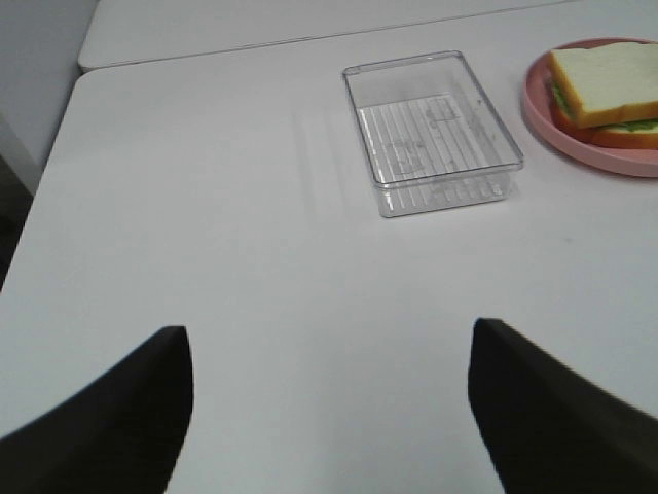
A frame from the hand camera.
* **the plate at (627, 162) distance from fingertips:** 0.449 meters
